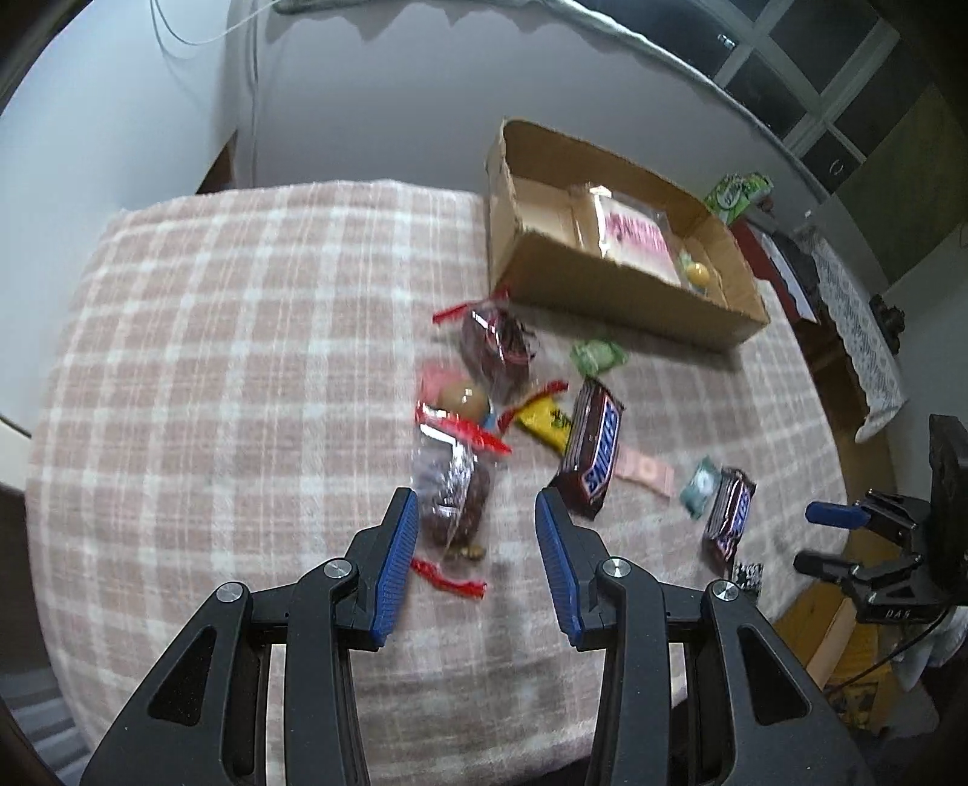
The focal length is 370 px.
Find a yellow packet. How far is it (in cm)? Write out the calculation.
Pixel: (542, 418)
Opposite edges: (527, 405), (568, 434)
Size in pixels = √((568 − 527)² + (434 − 405)²) = 50 px
Real size ≈ 3.0 cm
Depth = focal length × real size ÷ size in pixels = 370 × 3.0 ÷ 50 = 22.2 cm
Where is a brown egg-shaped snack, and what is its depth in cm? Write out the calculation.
Pixel: (461, 396)
Opposite edges: (441, 388), (489, 408)
Size in pixels = √((489 − 441)² + (408 − 388)²) = 52 px
Real size ≈ 2.7 cm
Depth = focal length × real size ÷ size in pixels = 370 × 2.7 ÷ 52 = 19.2 cm
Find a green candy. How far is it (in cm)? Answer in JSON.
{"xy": [596, 356], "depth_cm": 24.8}
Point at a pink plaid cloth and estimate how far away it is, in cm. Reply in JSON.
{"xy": [227, 424], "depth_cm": 16.4}
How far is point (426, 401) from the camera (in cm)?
19.5
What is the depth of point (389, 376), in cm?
20.2
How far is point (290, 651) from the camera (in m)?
0.05
